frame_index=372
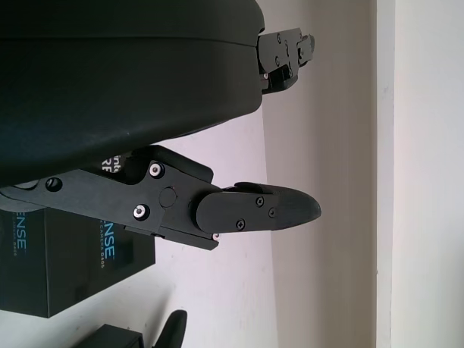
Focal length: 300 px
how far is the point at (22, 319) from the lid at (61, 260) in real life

43 millimeters or so.

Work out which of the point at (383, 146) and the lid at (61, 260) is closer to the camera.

the lid at (61, 260)

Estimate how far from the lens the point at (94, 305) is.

Somewhere near 190 millimeters.

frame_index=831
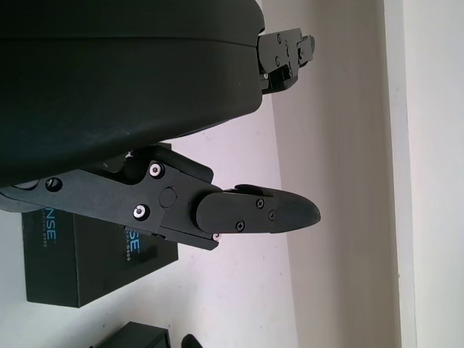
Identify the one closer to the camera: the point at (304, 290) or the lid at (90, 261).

The closer one is the lid at (90, 261).

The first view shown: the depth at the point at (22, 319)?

It's about 152 millimeters away.

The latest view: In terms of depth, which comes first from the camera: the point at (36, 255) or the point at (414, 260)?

The point at (36, 255) is closest.

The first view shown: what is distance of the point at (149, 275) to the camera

The point at (149, 275) sits about 237 millimeters away.

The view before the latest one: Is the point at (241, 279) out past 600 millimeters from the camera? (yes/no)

no

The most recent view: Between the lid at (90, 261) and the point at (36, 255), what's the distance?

Roughly 26 millimeters in a straight line.

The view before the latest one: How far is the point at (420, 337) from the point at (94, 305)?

It's about 508 millimeters.

